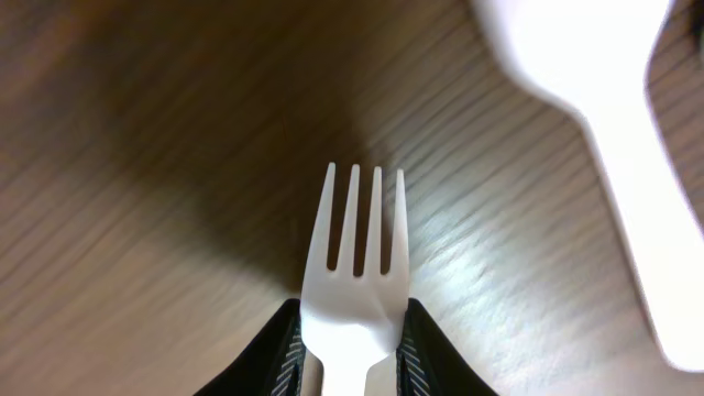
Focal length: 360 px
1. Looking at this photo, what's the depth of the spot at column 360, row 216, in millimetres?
about 92 mm
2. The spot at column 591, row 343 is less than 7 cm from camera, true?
no
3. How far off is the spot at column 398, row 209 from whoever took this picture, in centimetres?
about 9 cm
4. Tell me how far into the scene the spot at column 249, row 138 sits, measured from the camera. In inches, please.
about 3 in
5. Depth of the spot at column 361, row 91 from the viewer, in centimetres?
about 8 cm
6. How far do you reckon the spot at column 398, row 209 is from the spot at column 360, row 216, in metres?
about 0.01 m
